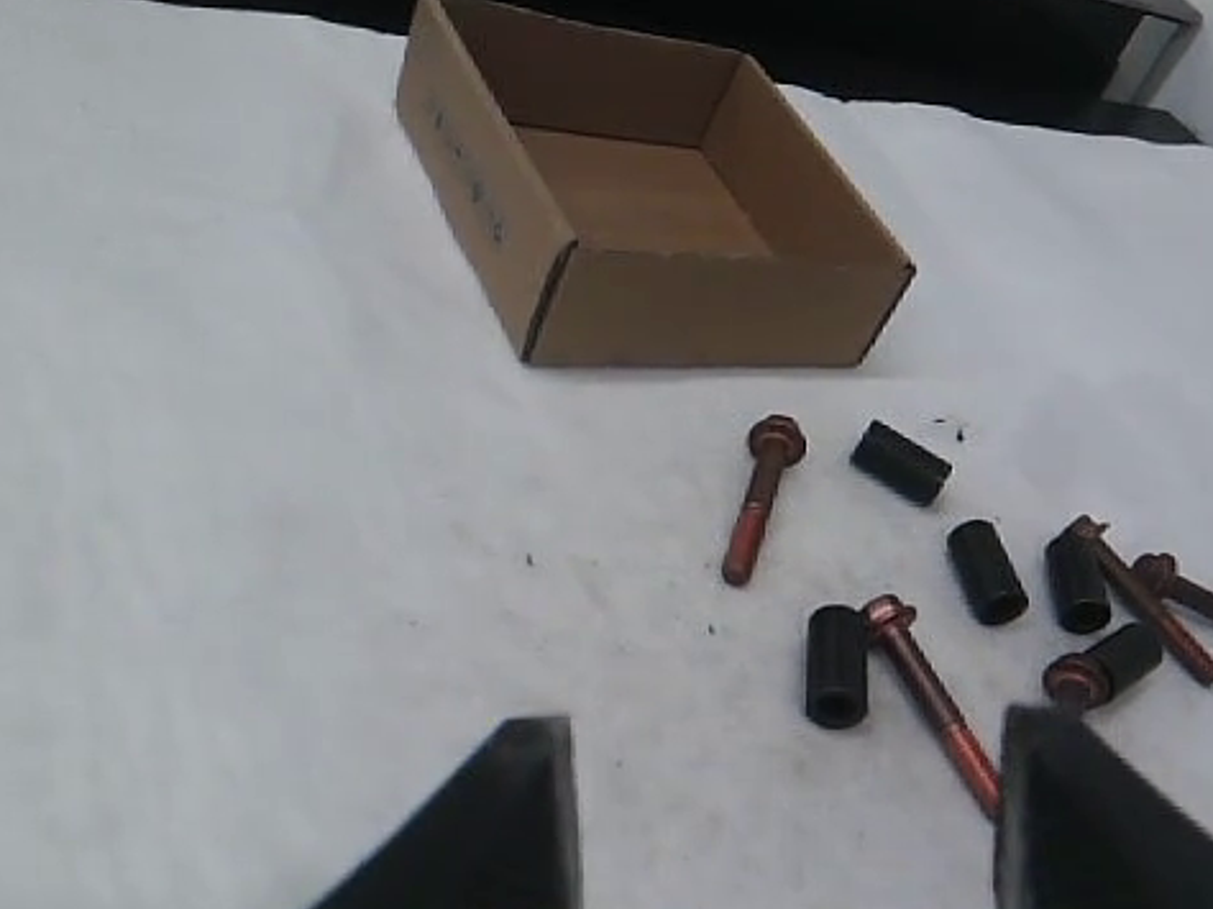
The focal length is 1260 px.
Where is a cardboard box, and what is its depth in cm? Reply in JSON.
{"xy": [648, 183], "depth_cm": 53.2}
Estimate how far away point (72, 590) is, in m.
0.29
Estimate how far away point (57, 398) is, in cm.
32.3
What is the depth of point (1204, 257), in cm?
73.5
